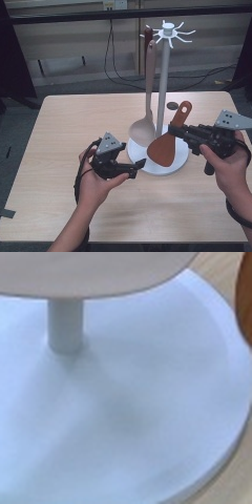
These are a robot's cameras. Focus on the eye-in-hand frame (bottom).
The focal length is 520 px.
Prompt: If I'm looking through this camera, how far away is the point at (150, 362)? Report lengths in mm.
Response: 277mm

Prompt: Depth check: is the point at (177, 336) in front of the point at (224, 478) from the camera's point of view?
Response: nope

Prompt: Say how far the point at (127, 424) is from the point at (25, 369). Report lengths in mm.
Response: 61mm

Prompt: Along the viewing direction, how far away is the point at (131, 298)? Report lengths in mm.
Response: 308mm

